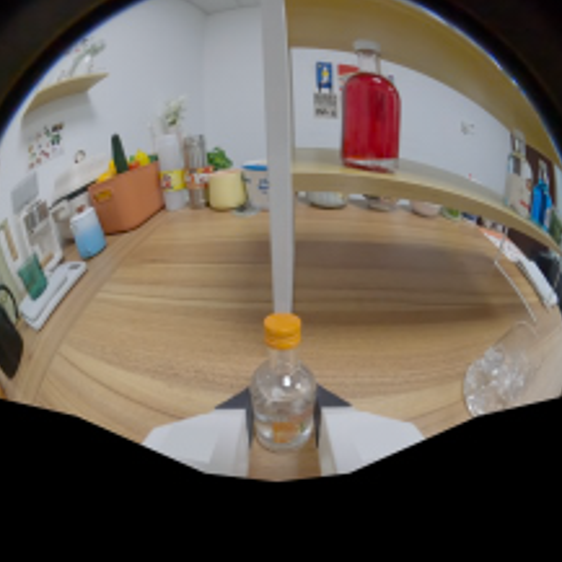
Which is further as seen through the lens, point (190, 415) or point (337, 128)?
point (337, 128)

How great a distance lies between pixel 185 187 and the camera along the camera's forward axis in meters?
0.527

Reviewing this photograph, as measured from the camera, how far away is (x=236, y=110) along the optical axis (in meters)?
1.442

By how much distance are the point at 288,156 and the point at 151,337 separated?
22.6cm

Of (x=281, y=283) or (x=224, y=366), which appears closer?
(x=281, y=283)

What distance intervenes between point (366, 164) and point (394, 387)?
0.590 ft

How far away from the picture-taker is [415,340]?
0.207 m

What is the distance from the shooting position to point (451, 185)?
122mm

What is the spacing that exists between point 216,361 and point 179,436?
5.35 inches

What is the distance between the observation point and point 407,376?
0.569 feet

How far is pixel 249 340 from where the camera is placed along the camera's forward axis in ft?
0.718

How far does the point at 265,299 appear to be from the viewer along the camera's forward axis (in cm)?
26.8

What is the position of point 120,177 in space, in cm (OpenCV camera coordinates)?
(-36.1, -23.3, 37.1)

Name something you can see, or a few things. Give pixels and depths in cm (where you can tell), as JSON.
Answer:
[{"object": "small clear bottle", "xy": [283, 400]}, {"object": "tray", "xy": [45, 291]}, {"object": "yellow cup", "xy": [226, 190], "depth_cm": 49.2}, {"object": "blue cup", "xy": [84, 231]}, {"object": "white post", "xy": [278, 156], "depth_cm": 9.9}, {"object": "wooden shelf", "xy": [415, 185], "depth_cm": 10.1}]

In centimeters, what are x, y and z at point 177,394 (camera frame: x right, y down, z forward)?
(-9.1, 10.1, 16.6)

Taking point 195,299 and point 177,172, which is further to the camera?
point 177,172

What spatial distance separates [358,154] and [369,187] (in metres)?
0.025

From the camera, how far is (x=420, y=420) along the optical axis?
0.135m
